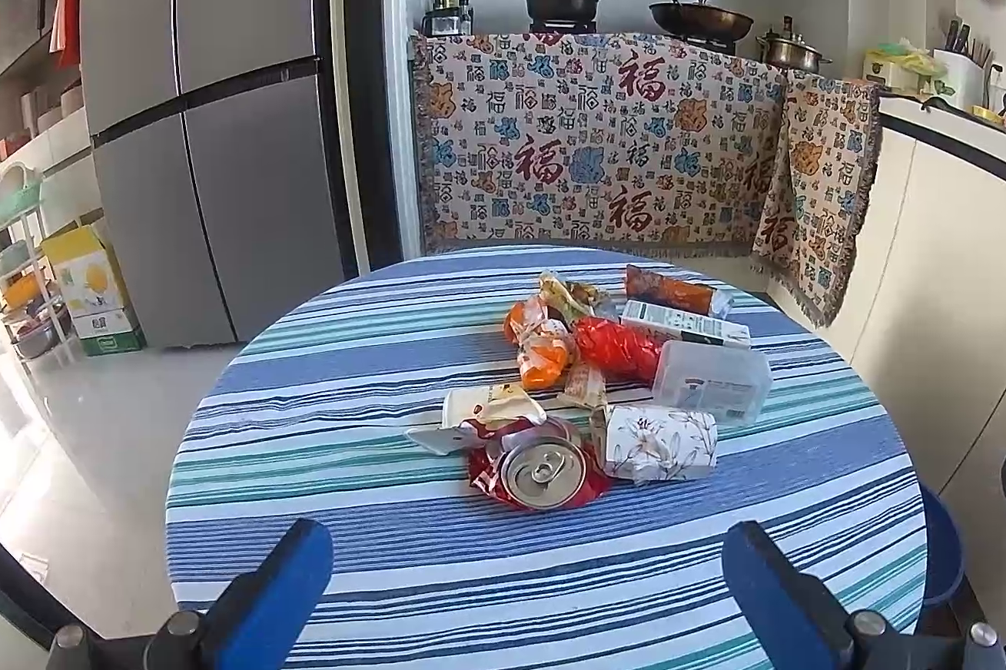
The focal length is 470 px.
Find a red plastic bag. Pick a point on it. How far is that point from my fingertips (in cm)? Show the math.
Where the fingertips would meet: pixel (524, 504), depth ≈ 13.1 cm
Red plastic bag: pixel (609, 345), depth ≈ 36.3 cm
Ahead = object depth - fingertip depth = 36.3 - 13.1 = 23.2 cm
Right of the fingertips ≈ 6.5 cm
Down from the fingertips ≈ -6.3 cm
Distance = √(ahead² + right² + down²) = √(23.2² + 6.5² + (-6.3)²) = 24.9 cm
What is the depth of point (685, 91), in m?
0.937
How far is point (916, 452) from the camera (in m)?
0.710
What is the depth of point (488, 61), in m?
0.884
